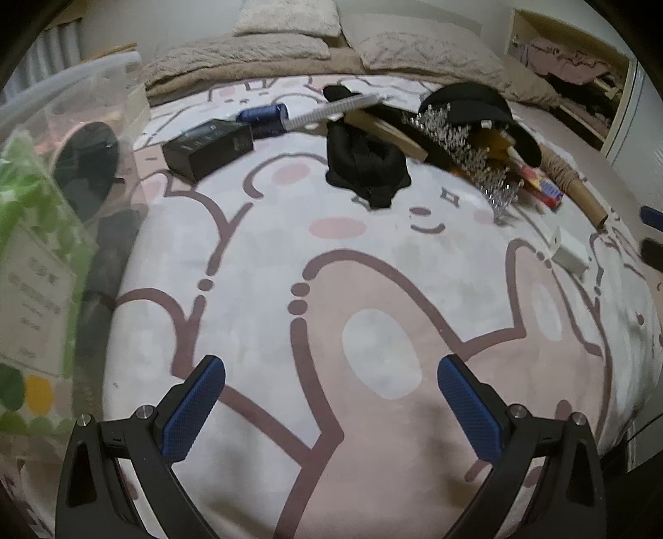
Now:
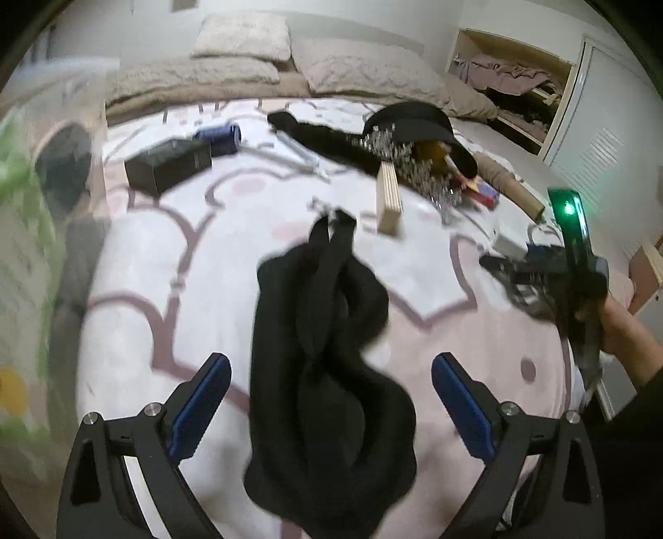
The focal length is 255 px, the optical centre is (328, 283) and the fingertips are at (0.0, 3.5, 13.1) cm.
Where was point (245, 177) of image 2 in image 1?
[288, 162]
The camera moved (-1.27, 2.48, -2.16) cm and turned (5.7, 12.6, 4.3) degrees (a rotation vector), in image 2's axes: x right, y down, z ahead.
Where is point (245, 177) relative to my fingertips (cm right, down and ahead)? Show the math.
Same point in image 1: (288, 162)
Lens distortion: too large to triangulate
Estimated depth ≈ 30.0 cm
Right of the camera ≈ -10.9 cm
Down from the camera ≈ -13.8 cm
From the fingertips = (right, down, depth) − fingertips = (-10.9, -13.8, 30.0) − (0.0, 3.5, 13.1) = (-10.9, -17.3, 16.9) cm
Would closing now pinch that exact spot? no
